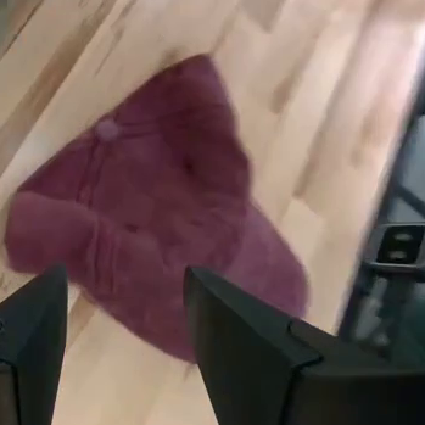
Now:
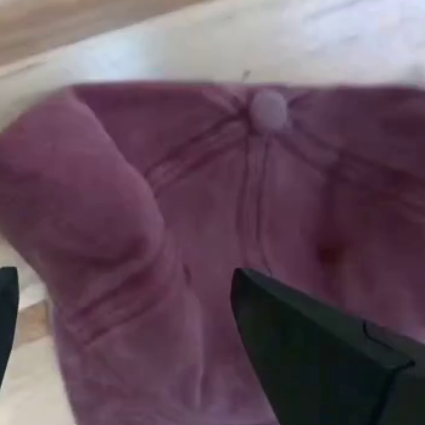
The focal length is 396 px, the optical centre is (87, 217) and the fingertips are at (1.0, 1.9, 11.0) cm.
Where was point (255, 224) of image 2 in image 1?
[145, 180]
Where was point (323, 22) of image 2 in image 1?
[102, 72]
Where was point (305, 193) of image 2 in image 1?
[157, 148]
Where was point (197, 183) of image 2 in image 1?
[104, 184]
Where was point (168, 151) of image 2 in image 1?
[79, 183]
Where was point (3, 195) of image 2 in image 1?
[24, 252]
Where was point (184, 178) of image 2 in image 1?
[95, 187]
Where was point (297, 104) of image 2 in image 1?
[117, 117]
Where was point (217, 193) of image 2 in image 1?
[116, 181]
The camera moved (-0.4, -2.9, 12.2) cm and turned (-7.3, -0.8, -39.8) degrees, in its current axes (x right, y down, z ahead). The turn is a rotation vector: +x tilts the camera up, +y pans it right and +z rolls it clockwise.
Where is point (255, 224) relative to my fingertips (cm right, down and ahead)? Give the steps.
Same point in image 1: (145, 180)
Lens distortion: small
With the camera's turn undone = (145, 180) rotated by (7.3, 0.8, 39.8) degrees = (178, 181)
Shift in x = 178 - 255 = -77 px
Pixels from centre = 178 - 87 = 91 px
Depth = (focal length · move right - pixels from centre · move ahead) / shift = (396 · (-0.4) - 91 · 12.2) / (-77) = (-158.4 - 1110.2) / (-77) = -1268.6 / (-77) = 16.5 cm
Right of the camera = (x - centre x) · depth / focal length = (255 - 87) · 16.5 / 396 = 7.0 cm
Down from the camera = (y - centre y) · depth / focal length = (224 - 217) · 16.5 / 396 = 0.3 cm
From the fingertips = (right, down, depth) - fingertips = (7.0, 0.3, 16.5) - (1.0, 1.9, 11.0) = (6.0, -1.6, 5.5) cm
Would the fingertips close on that exact spot? no
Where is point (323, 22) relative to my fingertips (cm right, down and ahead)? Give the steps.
Same point in image 1: (102, 72)
Lens distortion: small
With the camera's turn undone = (102, 72) rotated by (7.3, 0.8, 39.8) degrees = (220, 64)
Shift in x = 220 - 323 = -103 px
Pixels from centre = 220 - 87 = 133 px
Depth = (focal length · move right - pixels from centre · move ahead) / shift = (396 · (-0.4) - 133 · 12.2) / (-103) = (-158.4 - 1622.6) / (-103) = -1781 / (-103) = 17.3 cm
Right of the camera ≈ 10.5 cm
Down from the camera ≈ -8.7 cm
From the fingertips = (right, down, depth) - fingertips = (10.5, -8.7, 17.3) - (1.0, 1.9, 11.0) = (9.5, -10.6, 6.3) cm
Would the fingertips close on that exact spot? no
